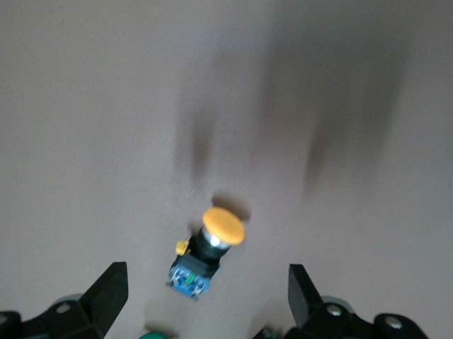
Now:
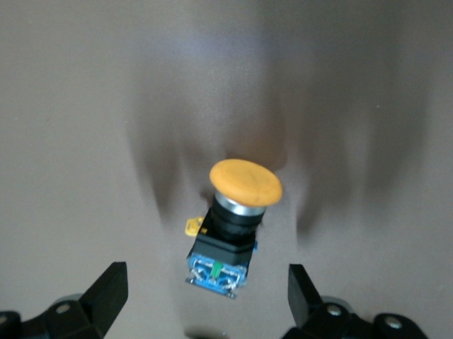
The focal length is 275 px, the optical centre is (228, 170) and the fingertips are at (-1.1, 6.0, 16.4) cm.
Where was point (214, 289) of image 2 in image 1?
[184, 292]
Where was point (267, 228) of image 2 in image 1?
[227, 256]
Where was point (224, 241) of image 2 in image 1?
[201, 260]
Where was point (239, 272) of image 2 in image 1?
[205, 283]
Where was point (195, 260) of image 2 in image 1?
[177, 269]
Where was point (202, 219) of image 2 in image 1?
[188, 243]
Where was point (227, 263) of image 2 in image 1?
[199, 275]
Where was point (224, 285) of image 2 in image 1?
[192, 291]
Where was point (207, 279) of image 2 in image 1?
[181, 284]
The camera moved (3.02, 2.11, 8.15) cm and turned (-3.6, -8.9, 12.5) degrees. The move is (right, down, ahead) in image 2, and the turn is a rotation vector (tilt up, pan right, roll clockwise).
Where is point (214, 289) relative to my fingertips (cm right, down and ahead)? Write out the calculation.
In image 1: (184, 292)
Lens distortion: small
With the camera's turn undone = (184, 292) rotated by (3.6, 8.9, -12.5) degrees = (252, 273)
Disparity in x = 252 - 214 = 38 px
Pixels from centre = 252 - 228 = 24 px
Depth = (focal length * move right - pixels from centre * move ahead) / disparity = (275 * 3.02 - 24 * 8.15) / 38 = (830.5 - 195.6) / 38 = 634.9 / 38 = 16.7 cm
Right of the camera = (x - centre x) * depth / focal length = (214 - 228) * 16.7 / 275 = -0.9 cm
Down from the camera = (y - centre y) * depth / focal length = (289 - 170) * 16.7 / 275 = 7.2 cm
From the fingertips = (right, down, depth) - fingertips = (-0.9, 7.2, 16.7) - (-1.1, 6.0, 16.4) = (0.2, 1.2, 0.3) cm
Between the fingers? maybe
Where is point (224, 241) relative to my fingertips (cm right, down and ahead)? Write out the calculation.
In image 1: (201, 260)
Lens distortion: small
With the camera's turn undone = (201, 260) rotated by (3.6, 8.9, -12.5) degrees = (262, 241)
Disparity in x = 262 - 224 = 38 px
Pixels from centre = 262 - 228 = 34 px
Depth = (focal length * move right - pixels from centre * move ahead) / disparity = (275 * 3.02 - 34 * 8.15) / 38 = (830.5 - 277.1) / 38 = 553.4 / 38 = 14.6 cm
Right of the camera = (x - centre x) * depth / focal length = (224 - 228) * 14.6 / 275 = -0.2 cm
Down from the camera = (y - centre y) * depth / focal length = (241 - 170) * 14.6 / 275 = 3.8 cm
From the fingertips = (right, down, depth) - fingertips = (-0.2, 3.8, 14.6) - (-1.1, 6.0, 16.4) = (0.9, -2.2, -1.8) cm
Between the fingers? no
